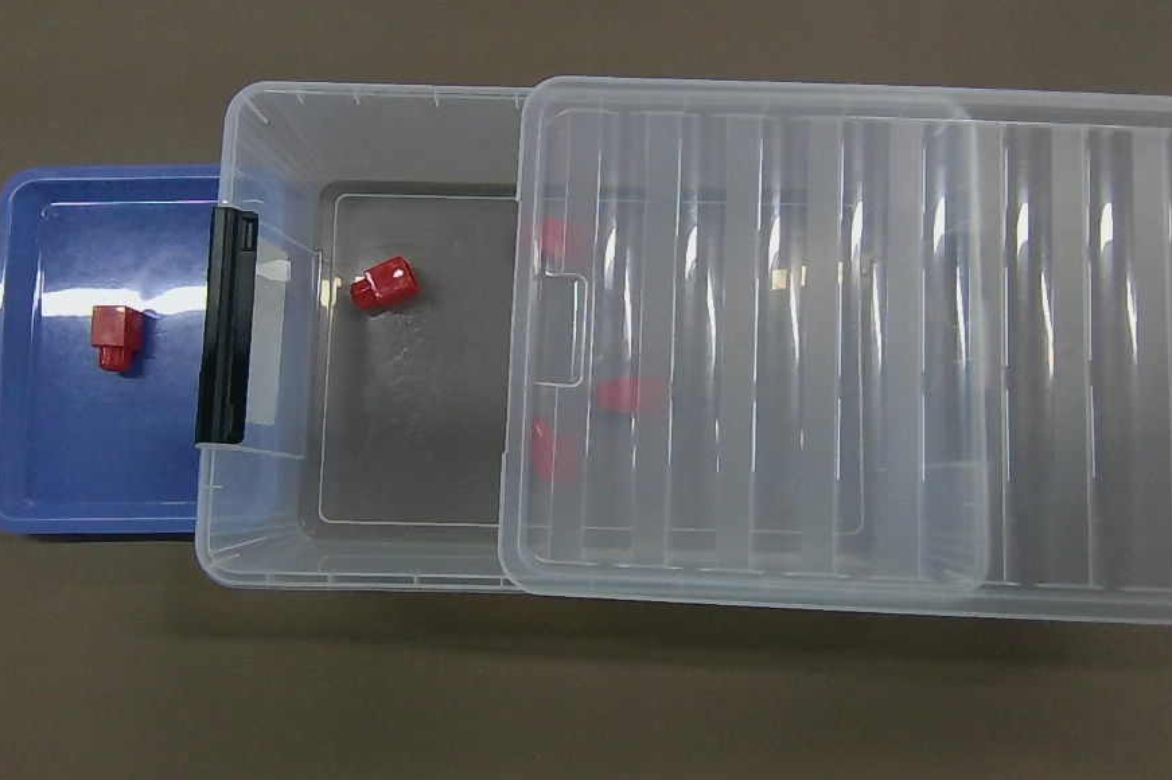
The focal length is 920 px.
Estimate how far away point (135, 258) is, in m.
0.87
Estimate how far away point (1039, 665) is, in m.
0.82
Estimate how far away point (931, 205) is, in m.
0.69
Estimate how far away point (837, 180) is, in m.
0.69
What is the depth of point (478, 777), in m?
0.81
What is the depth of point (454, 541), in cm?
84.0
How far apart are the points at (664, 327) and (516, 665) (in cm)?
35.6
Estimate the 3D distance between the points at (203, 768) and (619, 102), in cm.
67.2
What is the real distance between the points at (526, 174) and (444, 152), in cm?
21.6
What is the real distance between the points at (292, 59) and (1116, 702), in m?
0.96
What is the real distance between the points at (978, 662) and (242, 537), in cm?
66.7
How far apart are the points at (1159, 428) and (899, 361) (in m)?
0.19
